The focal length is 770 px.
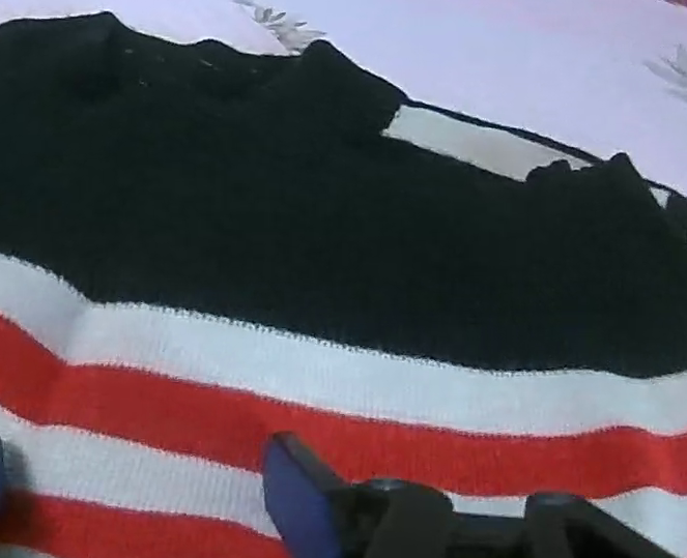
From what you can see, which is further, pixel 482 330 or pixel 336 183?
pixel 336 183

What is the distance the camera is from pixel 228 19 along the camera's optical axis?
326mm

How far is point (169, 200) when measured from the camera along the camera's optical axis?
22.4cm

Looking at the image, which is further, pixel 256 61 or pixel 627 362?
pixel 256 61

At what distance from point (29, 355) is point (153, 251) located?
52 millimetres

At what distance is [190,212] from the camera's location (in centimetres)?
22.2

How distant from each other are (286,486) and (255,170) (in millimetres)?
144

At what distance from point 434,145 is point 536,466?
137 millimetres

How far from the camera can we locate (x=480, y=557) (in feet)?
0.286

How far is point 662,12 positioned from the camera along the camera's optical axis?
451 millimetres

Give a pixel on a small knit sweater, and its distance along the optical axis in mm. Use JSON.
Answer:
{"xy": [205, 230], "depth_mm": 216}

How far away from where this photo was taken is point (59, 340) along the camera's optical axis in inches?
6.66

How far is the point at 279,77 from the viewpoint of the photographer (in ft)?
0.947

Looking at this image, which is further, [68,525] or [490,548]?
[68,525]

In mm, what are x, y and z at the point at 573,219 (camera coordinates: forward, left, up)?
(254, -79, 19)

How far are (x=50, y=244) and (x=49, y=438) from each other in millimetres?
63

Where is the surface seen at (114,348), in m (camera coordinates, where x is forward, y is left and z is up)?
(0.172, 0.052, -0.016)

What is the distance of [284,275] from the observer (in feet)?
0.679
